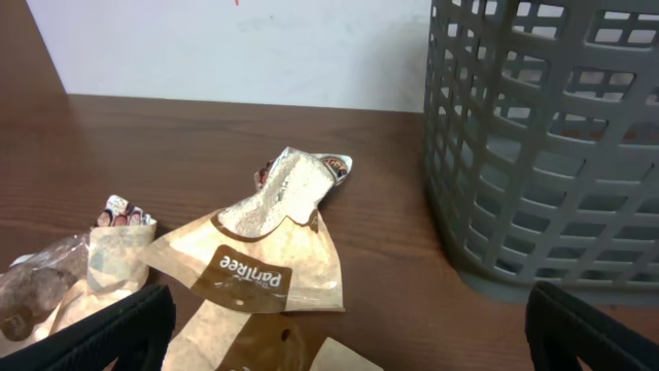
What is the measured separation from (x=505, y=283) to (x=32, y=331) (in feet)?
1.116

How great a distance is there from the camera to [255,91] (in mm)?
602

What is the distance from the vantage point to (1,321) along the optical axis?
0.681ft

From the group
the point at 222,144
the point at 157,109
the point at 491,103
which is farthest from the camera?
the point at 157,109

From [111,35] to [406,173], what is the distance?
0.546 meters

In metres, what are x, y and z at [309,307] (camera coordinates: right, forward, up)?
(-0.018, 0.264, -0.096)

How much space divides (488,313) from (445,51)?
0.217m

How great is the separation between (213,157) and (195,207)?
111 millimetres

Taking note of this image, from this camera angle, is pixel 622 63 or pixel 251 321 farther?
pixel 251 321

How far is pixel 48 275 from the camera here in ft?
0.785

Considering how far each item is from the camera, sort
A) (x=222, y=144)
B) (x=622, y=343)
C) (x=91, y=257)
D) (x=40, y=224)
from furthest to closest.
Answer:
(x=222, y=144) → (x=40, y=224) → (x=91, y=257) → (x=622, y=343)

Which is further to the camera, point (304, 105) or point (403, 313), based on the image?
point (304, 105)

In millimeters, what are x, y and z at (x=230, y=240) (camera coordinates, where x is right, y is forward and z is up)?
(-87, 284, -46)

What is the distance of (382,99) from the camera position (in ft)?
1.938

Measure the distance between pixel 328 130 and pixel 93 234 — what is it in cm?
35.9

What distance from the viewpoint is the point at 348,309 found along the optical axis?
0.268 metres

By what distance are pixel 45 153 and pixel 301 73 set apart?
1.282ft

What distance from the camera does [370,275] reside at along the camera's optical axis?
0.973 ft

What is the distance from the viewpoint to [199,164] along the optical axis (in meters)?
0.440

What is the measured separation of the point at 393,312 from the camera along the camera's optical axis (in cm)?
26.6

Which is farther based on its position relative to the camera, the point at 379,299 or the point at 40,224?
the point at 40,224

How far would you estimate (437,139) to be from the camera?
322 mm

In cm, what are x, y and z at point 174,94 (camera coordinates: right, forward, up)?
(-29.4, 61.9, 17.1)
